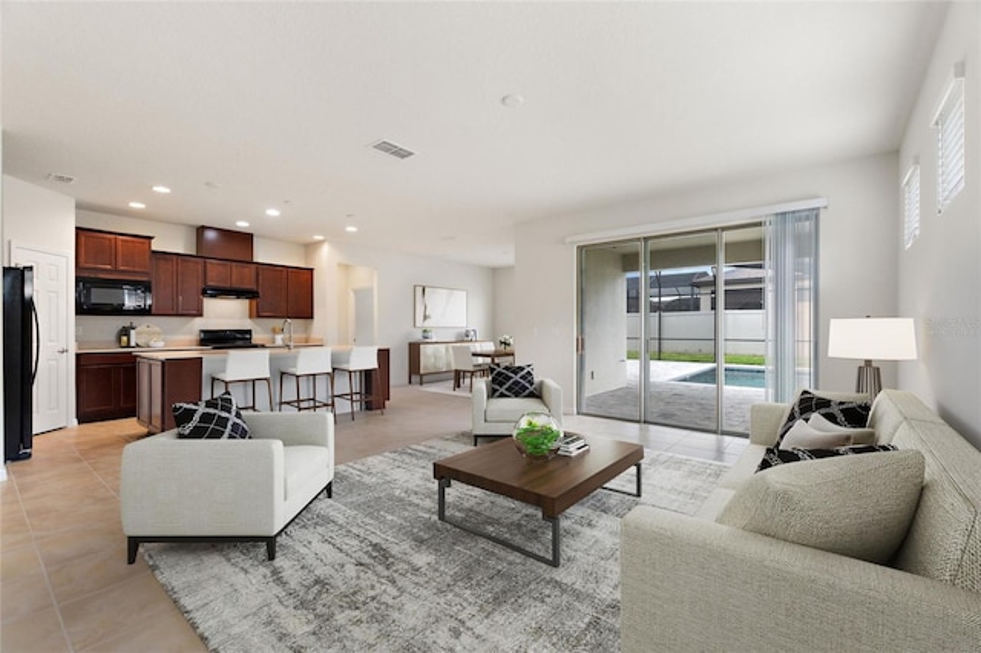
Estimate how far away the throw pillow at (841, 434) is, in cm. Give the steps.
Edges: (809, 430), (874, 431)
Real span ≈ 30.4 cm
Apparent span = √((874 - 809)² + (431 - 430)²) = 65 px
Focal length ≈ 450 px
Depth = focal length × real span / apparent span = 450 × 30.4 / 65 = 210.5 cm
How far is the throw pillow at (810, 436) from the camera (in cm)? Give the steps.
Edges: (781, 439), (851, 438)
Real span ≈ 30.0 cm
Apparent span = √((851 - 781)² + (439 - 438)²) = 70 px
Depth = focal length × real span / apparent span = 450 × 30.0 / 70 = 192.9 cm
